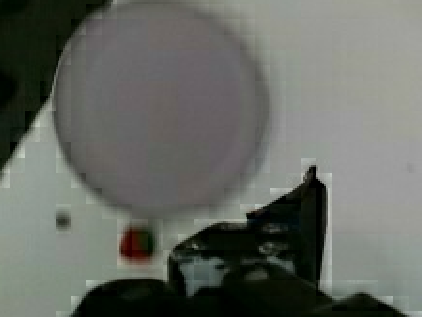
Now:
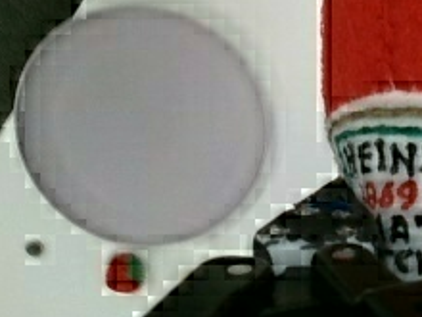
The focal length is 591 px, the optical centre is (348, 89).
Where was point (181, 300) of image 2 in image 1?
on the gripper
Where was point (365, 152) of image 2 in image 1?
moved
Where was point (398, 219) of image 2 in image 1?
moved
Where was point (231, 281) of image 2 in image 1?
on the gripper
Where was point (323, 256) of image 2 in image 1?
on the gripper
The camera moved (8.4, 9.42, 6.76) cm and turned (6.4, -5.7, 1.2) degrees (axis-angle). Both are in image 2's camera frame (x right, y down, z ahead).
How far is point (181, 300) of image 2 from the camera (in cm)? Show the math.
Same point in image 1: it moves with the camera, so can't triangulate
Depth ~ 9.6 cm
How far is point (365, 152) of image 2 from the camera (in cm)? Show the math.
Same point in image 1: it moved, so can't triangulate
Depth ~ 13.0 cm
